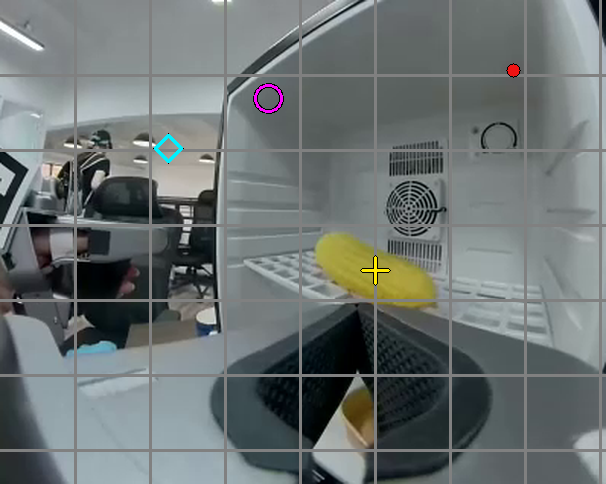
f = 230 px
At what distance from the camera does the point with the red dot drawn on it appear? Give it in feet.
0.4
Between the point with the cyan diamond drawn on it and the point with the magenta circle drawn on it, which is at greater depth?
point with the cyan diamond drawn on it
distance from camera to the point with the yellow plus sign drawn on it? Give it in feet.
0.7
